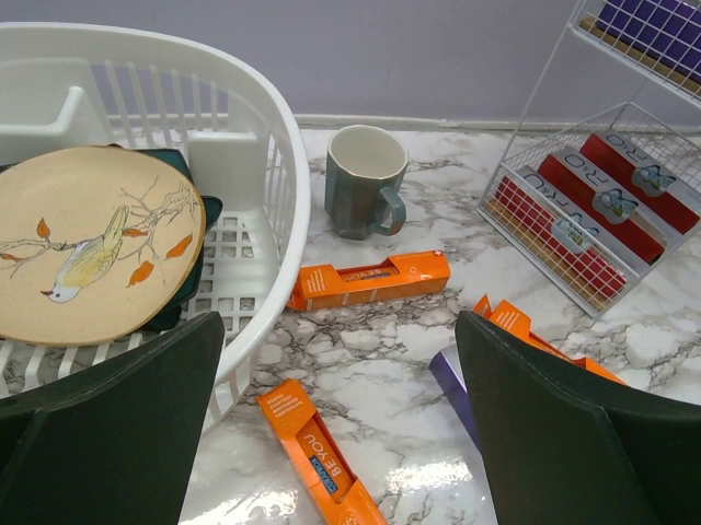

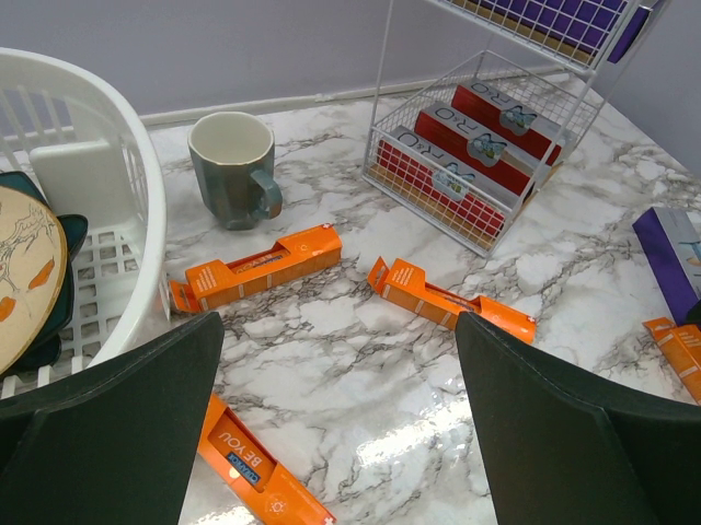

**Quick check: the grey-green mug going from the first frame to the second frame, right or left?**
Left

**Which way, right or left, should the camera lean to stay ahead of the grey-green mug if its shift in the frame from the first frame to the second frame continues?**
Left

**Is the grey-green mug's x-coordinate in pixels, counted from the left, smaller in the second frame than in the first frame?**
Yes

